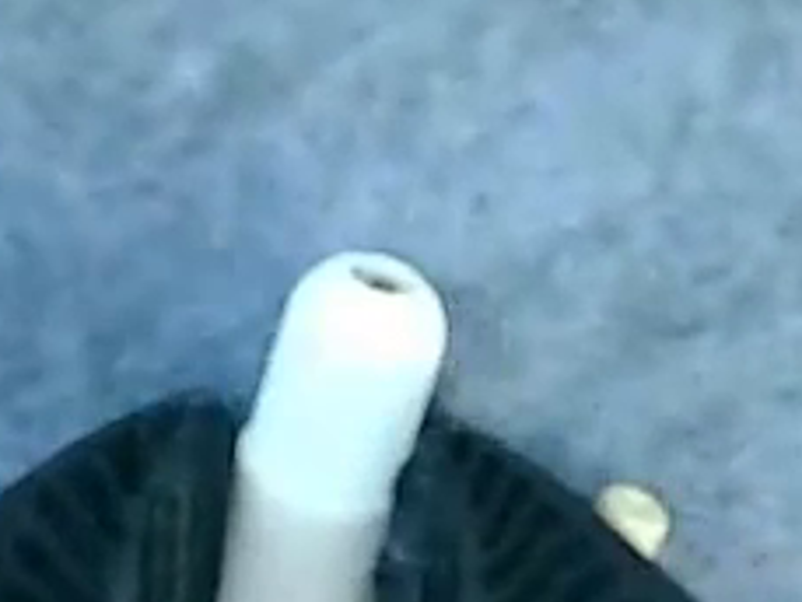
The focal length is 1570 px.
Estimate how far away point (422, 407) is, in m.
0.122
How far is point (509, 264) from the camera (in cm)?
12.2
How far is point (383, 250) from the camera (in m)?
0.123
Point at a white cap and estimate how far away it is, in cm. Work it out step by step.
Position in the image: (358, 344)
Endpoints: (303, 513), (391, 258)
Apparent size = sqrt((391 - 303)^2 + (513 - 258)^2) = 270 px
Actual size ≈ 2.0 cm
Distance = focal length * actual size / apparent size = 1570 * 2.0 / 270 = 11.6 cm
